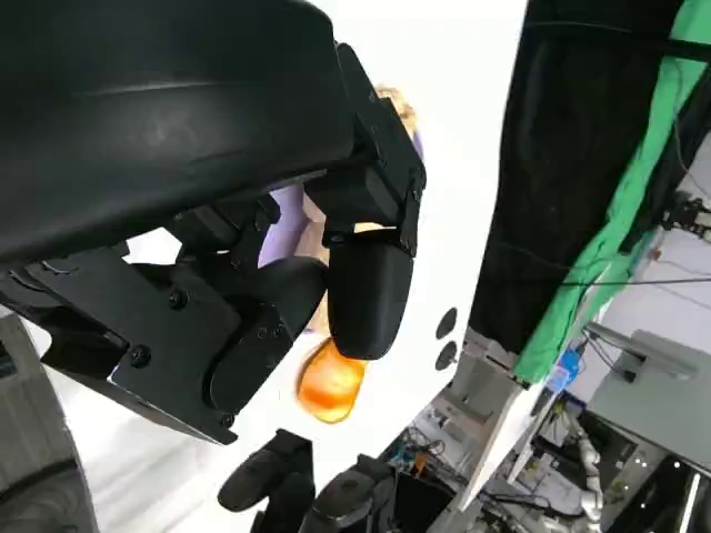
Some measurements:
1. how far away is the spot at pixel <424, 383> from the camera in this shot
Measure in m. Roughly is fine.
Roughly 0.70 m
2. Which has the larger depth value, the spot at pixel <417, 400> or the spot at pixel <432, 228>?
The spot at pixel <417, 400>
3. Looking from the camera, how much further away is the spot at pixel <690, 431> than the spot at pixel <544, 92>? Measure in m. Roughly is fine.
Roughly 0.35 m
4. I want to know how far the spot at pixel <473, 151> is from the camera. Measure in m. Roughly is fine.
Roughly 0.52 m
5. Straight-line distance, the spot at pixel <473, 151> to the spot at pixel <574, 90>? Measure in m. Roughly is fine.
Roughly 0.38 m
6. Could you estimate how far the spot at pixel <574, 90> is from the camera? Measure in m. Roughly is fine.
Roughly 0.75 m
